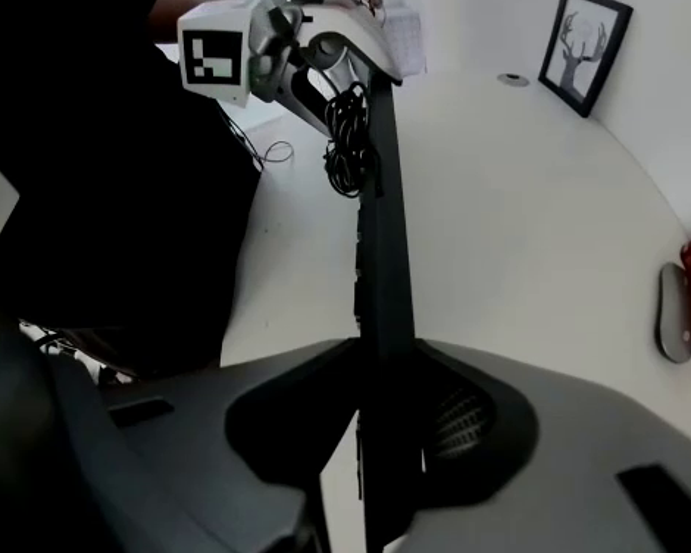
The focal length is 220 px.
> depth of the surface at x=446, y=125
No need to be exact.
26 centimetres
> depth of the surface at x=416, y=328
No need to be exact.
19 centimetres
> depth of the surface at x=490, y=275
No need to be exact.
17 centimetres
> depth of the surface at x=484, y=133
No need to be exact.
23 centimetres
